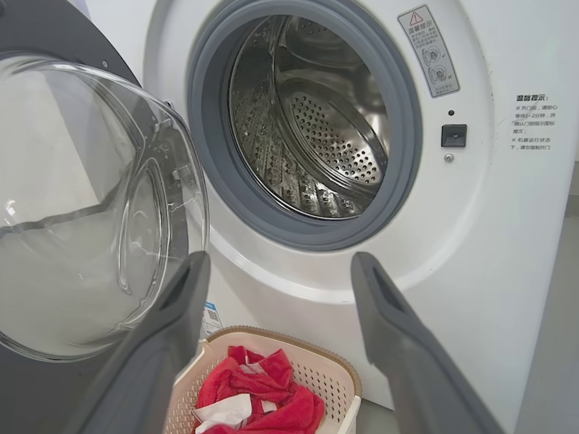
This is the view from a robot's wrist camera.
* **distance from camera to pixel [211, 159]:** 19.9 inches
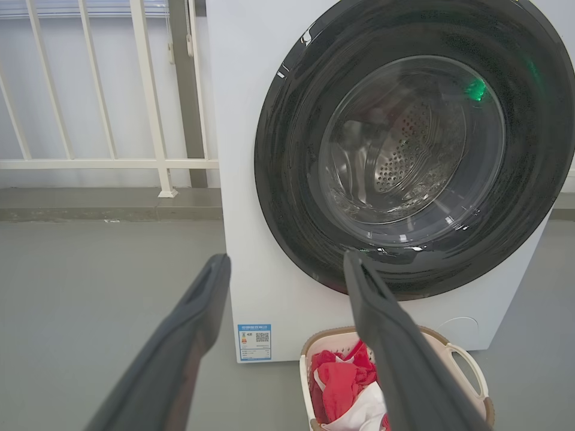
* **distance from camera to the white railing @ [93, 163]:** 45.0 inches
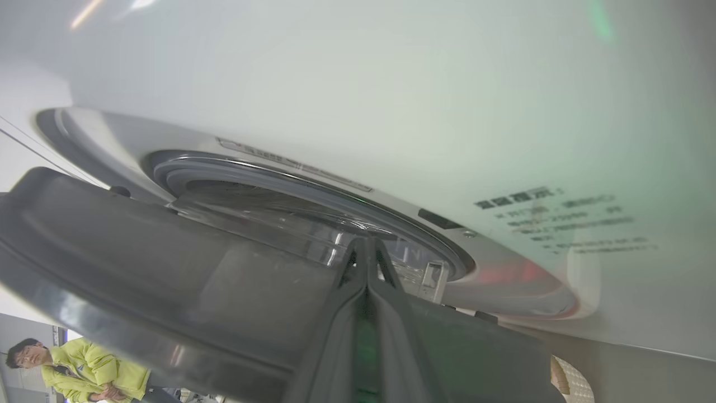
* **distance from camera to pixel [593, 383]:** 14.3 inches
